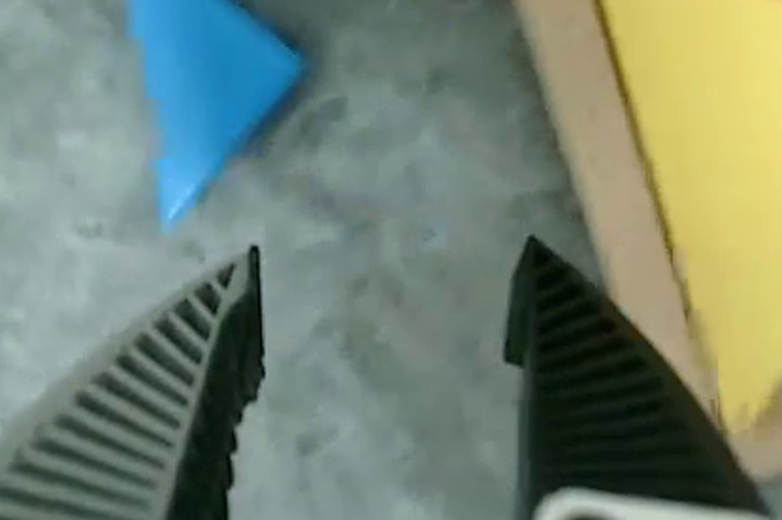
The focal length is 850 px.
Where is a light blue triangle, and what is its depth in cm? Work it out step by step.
Location: (202, 63)
Endpoints: (143, 75), (296, 49)
Size in pixels = √((296 - 143)² + (75 - 49)²) = 155 px
Actual size ≈ 2.4 cm
Depth = focal length × actual size / size in pixels = 850 × 2.4 / 155 = 13.2 cm
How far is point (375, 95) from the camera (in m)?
0.140
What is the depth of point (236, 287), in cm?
11.5
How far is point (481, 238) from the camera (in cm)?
14.8
